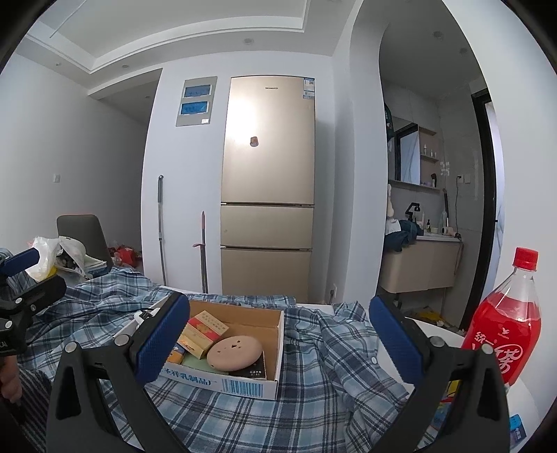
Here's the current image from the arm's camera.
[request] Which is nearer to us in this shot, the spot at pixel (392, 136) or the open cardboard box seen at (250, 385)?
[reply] That's the open cardboard box seen at (250, 385).
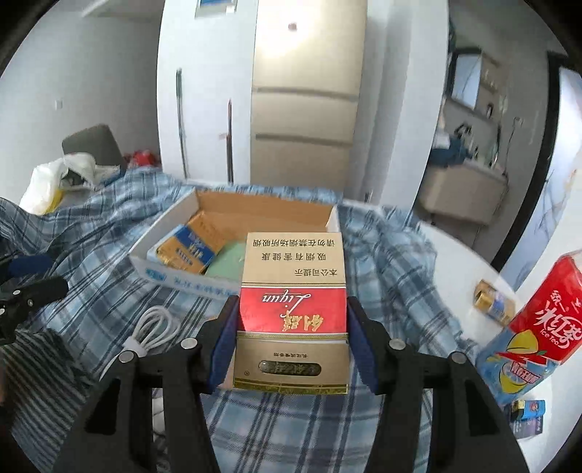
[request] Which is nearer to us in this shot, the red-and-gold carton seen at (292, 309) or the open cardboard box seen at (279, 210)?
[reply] That's the red-and-gold carton.
